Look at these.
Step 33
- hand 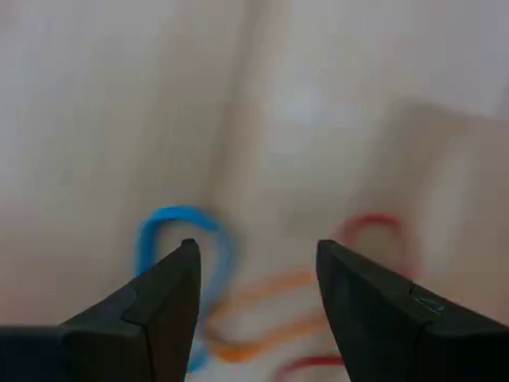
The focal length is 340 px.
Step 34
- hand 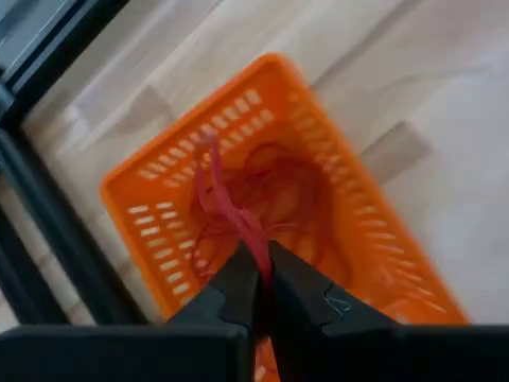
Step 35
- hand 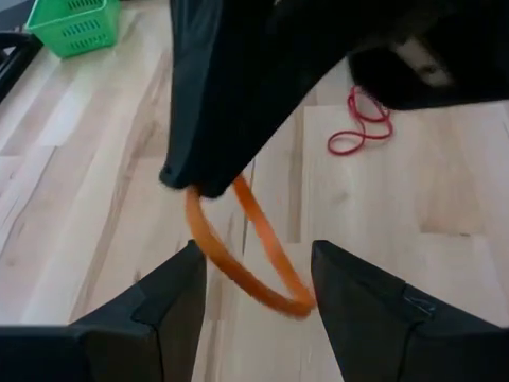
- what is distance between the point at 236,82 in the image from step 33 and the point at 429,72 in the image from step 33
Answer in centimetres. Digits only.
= 7.1
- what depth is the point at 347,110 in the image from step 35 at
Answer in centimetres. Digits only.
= 34.5
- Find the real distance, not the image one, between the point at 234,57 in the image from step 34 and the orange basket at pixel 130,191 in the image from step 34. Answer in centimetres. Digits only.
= 10.7
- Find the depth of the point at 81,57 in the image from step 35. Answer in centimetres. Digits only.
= 47.6
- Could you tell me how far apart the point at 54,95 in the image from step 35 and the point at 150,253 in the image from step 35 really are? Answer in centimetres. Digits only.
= 29.3
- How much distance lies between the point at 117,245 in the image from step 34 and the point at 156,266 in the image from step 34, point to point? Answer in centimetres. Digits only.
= 7.5
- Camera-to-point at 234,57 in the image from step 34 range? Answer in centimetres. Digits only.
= 21.8
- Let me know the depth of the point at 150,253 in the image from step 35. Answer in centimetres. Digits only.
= 28.1
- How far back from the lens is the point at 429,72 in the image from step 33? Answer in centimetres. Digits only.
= 13.1
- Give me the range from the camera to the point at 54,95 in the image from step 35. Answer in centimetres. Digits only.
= 43.2
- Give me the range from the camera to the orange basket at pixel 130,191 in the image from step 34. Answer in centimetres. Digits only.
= 18.3
